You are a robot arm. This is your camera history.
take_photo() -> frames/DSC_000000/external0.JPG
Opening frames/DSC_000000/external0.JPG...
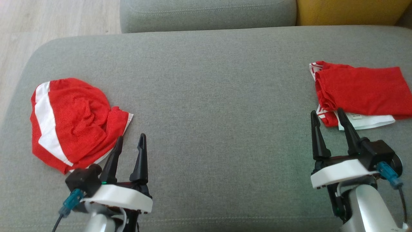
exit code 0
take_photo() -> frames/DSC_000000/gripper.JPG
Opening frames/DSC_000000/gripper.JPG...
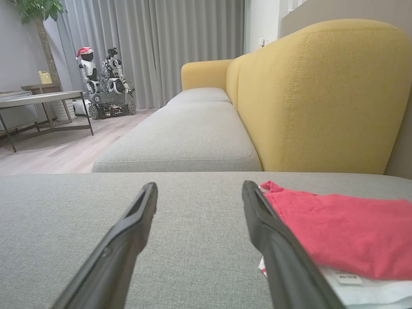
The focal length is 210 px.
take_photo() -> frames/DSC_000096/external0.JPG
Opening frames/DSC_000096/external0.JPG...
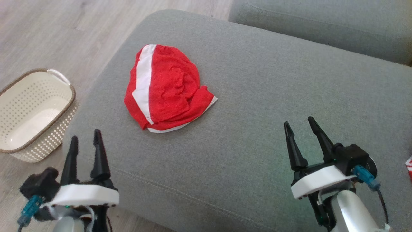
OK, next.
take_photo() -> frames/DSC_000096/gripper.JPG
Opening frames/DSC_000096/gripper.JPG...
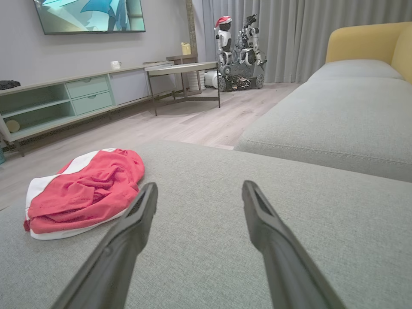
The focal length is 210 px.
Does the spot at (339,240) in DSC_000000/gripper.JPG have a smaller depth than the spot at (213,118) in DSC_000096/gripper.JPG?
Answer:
yes
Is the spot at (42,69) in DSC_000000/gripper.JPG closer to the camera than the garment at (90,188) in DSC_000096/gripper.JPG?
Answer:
no
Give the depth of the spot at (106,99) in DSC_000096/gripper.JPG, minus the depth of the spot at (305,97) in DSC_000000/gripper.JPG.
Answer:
1635 millimetres
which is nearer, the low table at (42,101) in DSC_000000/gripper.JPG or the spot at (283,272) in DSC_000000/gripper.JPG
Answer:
the spot at (283,272) in DSC_000000/gripper.JPG
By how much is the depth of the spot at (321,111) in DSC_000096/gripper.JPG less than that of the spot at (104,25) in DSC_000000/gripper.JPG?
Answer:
2708 millimetres
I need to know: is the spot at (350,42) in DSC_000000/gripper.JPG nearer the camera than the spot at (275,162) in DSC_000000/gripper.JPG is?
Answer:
yes
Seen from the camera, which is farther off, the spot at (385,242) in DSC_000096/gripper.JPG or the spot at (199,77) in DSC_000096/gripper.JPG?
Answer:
the spot at (199,77) in DSC_000096/gripper.JPG
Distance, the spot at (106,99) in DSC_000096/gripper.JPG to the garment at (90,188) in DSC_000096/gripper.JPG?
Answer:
approx. 2124 millimetres
